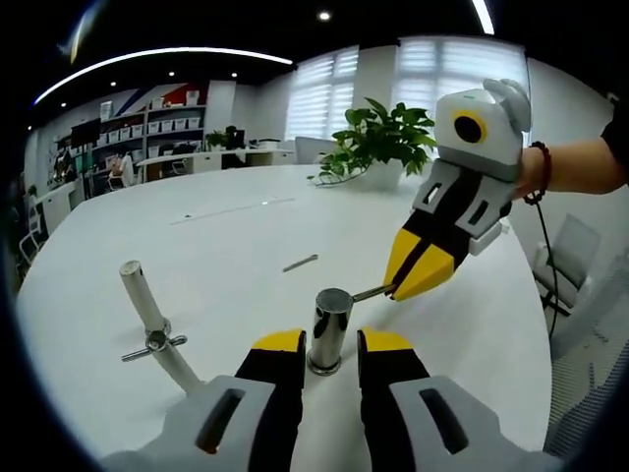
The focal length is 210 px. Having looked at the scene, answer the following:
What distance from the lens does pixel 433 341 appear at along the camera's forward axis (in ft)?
0.506

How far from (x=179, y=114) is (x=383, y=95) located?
14.227ft

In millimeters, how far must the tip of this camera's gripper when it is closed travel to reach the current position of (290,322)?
62

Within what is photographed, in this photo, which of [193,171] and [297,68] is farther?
[297,68]

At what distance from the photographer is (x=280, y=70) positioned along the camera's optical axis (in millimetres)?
3646

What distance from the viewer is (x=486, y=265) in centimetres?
30.0

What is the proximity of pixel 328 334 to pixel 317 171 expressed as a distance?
0.982m

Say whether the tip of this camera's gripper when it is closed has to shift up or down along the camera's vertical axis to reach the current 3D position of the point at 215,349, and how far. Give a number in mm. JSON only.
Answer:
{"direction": "down", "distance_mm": 25}

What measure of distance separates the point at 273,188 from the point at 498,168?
22.26 inches

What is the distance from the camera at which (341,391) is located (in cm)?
11.2

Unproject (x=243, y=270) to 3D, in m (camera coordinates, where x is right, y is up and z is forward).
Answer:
(-0.095, -0.035, 0.221)

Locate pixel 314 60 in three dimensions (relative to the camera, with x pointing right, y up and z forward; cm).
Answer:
(-24.4, 357.3, 299.8)

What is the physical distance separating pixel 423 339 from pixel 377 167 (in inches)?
25.98

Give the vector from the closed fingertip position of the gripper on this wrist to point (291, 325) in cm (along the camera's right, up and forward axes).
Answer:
(-3.3, -1.4, 4.7)

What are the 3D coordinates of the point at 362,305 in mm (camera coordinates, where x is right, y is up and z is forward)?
(34, -64, 195)

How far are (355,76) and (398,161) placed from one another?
9.328 ft

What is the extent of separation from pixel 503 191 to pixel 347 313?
145 millimetres

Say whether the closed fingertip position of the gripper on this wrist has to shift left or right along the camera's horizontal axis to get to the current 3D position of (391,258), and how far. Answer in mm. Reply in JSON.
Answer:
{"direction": "right", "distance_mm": 43}

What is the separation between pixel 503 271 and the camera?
0.281 metres

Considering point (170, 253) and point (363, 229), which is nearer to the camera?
point (170, 253)

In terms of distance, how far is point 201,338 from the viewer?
5.12 inches

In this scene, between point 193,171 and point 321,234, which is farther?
point 193,171

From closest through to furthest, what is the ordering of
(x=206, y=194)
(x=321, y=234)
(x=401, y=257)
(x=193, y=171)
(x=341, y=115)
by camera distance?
(x=401, y=257) → (x=321, y=234) → (x=206, y=194) → (x=193, y=171) → (x=341, y=115)

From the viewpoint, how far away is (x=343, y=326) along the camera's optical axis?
0.346 ft

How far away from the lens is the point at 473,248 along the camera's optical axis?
11.8 cm

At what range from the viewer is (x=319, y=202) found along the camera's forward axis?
49.9cm

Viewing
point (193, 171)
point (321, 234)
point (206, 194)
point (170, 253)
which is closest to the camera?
point (170, 253)
